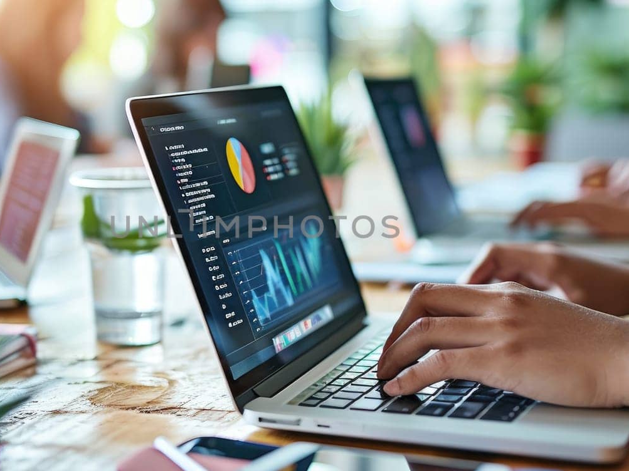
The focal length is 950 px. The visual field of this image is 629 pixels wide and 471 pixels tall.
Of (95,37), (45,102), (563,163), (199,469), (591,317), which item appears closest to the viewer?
(199,469)

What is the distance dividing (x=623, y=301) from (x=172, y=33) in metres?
3.08

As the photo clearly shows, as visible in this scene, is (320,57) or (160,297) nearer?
(160,297)

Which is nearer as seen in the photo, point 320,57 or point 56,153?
point 56,153

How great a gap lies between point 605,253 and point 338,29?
188 inches

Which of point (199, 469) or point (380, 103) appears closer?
point (199, 469)

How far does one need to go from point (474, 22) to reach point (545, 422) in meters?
5.50

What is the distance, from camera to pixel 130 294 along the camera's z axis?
44.2 inches

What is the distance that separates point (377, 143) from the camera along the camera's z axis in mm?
1777

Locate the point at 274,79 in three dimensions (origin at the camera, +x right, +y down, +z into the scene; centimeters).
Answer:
(-23, -91, 551)

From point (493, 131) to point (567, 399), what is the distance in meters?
5.00

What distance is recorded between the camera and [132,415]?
33.6 inches

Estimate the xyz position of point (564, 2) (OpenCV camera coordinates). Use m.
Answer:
(1.43, -1.33, 5.53)

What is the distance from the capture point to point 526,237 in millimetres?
1874

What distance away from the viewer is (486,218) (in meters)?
2.12

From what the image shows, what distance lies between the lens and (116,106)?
4785 mm

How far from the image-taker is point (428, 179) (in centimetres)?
192

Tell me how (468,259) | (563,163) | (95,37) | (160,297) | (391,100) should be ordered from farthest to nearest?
(95,37) > (563,163) > (391,100) > (468,259) > (160,297)

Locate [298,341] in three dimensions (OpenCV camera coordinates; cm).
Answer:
(-2, 11, 95)

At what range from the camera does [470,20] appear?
19.7ft

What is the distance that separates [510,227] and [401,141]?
30 centimetres

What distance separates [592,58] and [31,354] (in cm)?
481

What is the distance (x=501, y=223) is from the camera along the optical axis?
2.05 meters
